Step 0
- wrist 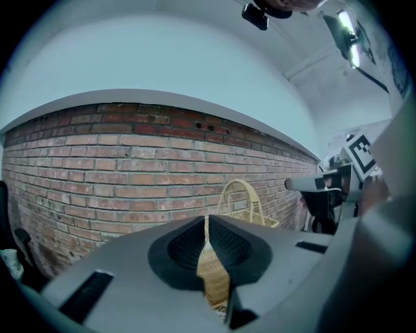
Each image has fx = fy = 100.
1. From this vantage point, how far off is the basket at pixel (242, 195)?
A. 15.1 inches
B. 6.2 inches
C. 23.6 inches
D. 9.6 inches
C
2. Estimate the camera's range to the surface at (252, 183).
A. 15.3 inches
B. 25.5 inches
B
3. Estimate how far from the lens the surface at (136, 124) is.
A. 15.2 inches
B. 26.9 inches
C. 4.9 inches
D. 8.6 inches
A
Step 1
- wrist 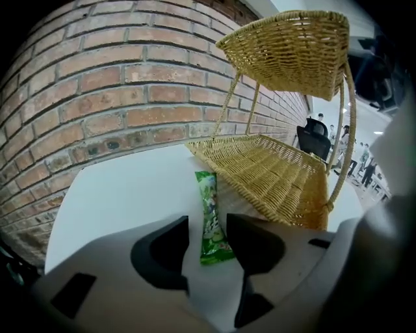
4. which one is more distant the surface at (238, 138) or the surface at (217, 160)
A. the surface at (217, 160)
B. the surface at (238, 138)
B
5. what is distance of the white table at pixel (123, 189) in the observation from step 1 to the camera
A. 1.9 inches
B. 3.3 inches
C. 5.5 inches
C
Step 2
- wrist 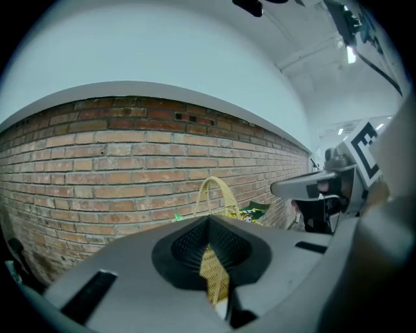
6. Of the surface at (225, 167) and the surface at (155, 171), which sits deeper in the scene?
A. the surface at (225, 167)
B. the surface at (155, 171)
A
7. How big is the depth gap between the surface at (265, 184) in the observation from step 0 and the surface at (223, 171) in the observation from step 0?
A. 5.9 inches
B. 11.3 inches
A
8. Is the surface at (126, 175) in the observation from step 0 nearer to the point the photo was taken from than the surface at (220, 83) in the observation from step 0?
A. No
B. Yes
B
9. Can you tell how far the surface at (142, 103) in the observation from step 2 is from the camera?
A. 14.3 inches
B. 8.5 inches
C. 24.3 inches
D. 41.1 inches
A
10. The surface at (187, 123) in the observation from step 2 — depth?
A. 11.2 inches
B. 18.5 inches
B
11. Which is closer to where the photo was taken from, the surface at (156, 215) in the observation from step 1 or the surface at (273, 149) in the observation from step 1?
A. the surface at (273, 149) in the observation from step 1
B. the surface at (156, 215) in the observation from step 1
B
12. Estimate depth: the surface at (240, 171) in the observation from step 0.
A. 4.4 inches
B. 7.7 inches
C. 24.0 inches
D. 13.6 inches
C
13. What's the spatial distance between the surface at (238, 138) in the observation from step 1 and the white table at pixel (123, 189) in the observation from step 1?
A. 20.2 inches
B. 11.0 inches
B
